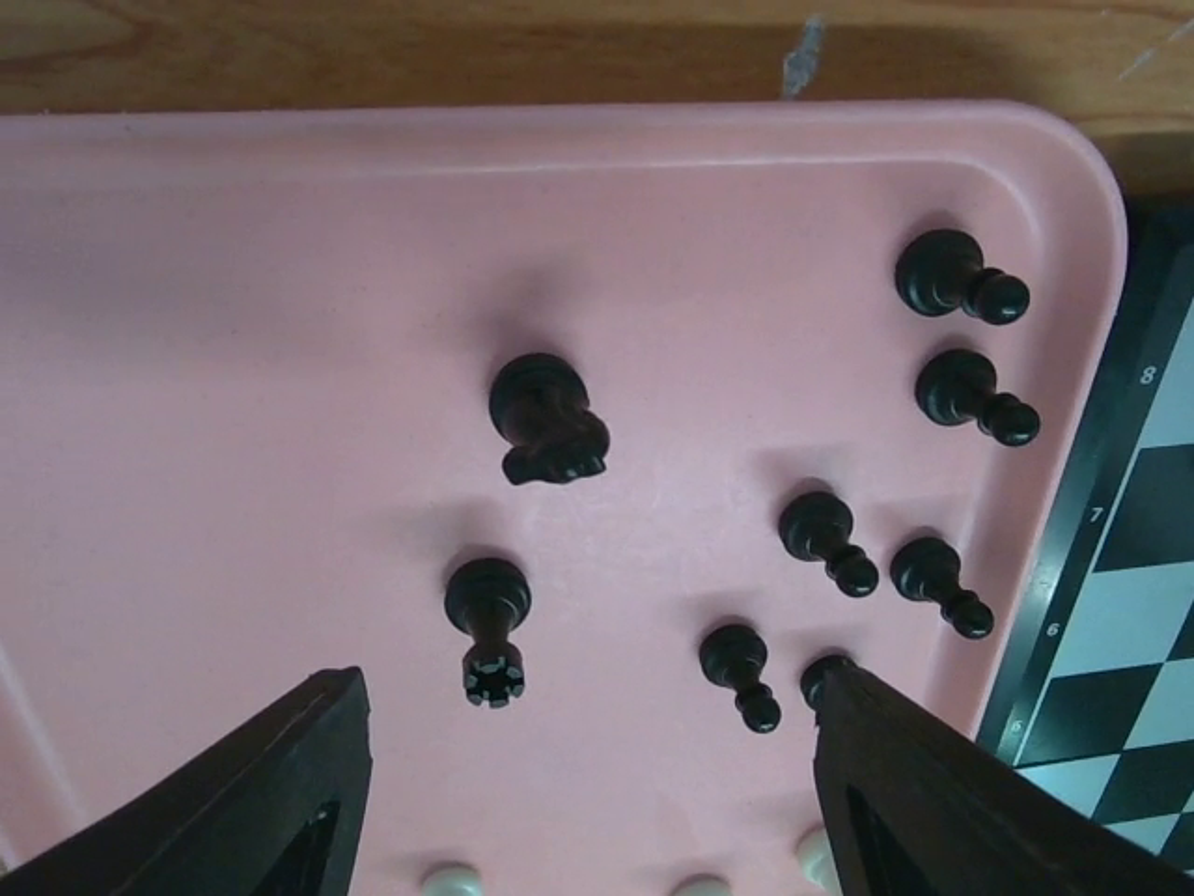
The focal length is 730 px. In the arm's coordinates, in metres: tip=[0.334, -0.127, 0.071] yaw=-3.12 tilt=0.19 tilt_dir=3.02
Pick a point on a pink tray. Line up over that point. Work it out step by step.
Pink tray: pixel (263, 312)
Going straight down, the gripper lands at: (542, 502)
Error right in the image ≈ -0.045 m
Error up in the image ≈ 0.041 m
Image right, in the arm's axes = (cos(yaw), sin(yaw)) = (cos(-3.12), sin(-3.12)) = (-1.000, -0.022)
Image up, in the arm's axes = (-sin(yaw), cos(yaw)) = (0.022, -1.000)
Move = error right × image right + error up × image up = -0.045 × (-1.000, -0.022) + 0.041 × (0.022, -1.000) = (0.046, -0.040) m
New position = tip + move = (0.334, -0.127) + (0.046, -0.040) = (0.380, -0.167) m
Length of the move = √(0.046² + (-0.040)²) = 0.061 m
Lined up to begin with (within 0.02 m)? 0.061 ≥ 0.02, so no
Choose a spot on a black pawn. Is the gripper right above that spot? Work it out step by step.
Black pawn: pixel (943, 275)
Going straight down, the gripper lands at: (542, 502)
Error right in the image ≈ 0.071 m
Error up in the image ≈ 0.044 m
Image right, in the arm's axes = (cos(yaw), sin(yaw)) = (cos(-3.12), sin(-3.12)) = (-1.000, -0.022)
Image up, in the arm's axes = (-sin(yaw), cos(yaw)) = (0.022, -1.000)
Move = error right × image right + error up × image up = 0.071 × (-1.000, -0.022) + 0.044 × (0.022, -1.000) = (-0.070, -0.046) m
New position = tip + move = (0.334, -0.127) + (-0.070, -0.046) = (0.264, -0.173) m
Length of the move = √((-0.070)² + (-0.046)²) = 0.084 m
Lined up (within 0.02 m)? 0.084 ≥ 0.02, so no
